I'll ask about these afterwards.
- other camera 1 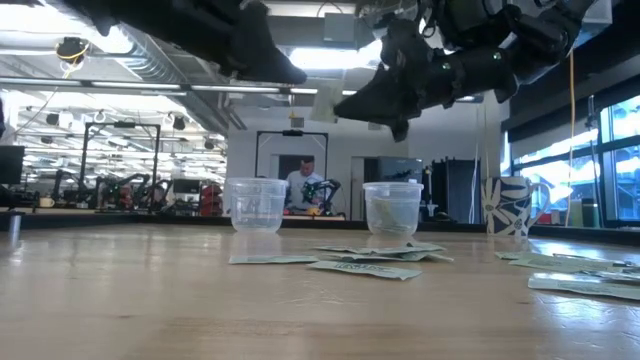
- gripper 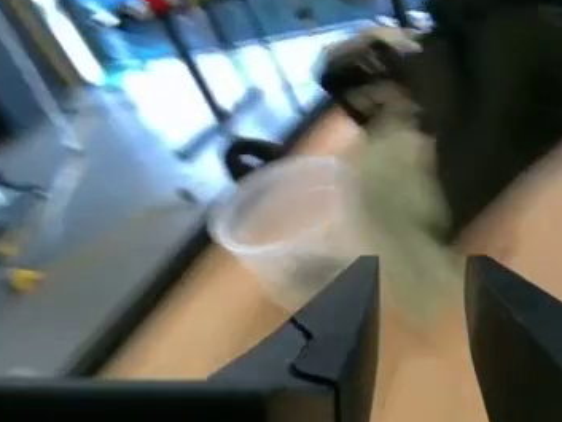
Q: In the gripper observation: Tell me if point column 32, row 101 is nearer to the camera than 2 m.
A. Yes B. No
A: B. No
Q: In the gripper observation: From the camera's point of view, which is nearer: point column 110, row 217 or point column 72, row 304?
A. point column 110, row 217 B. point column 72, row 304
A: B. point column 72, row 304
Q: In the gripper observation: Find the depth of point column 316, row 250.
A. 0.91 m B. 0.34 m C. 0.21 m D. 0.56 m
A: B. 0.34 m
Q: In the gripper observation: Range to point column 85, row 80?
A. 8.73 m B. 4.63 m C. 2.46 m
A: B. 4.63 m
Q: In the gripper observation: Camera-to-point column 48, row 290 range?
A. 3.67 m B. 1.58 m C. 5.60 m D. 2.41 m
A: D. 2.41 m
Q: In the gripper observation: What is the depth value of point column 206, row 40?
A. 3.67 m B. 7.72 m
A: A. 3.67 m
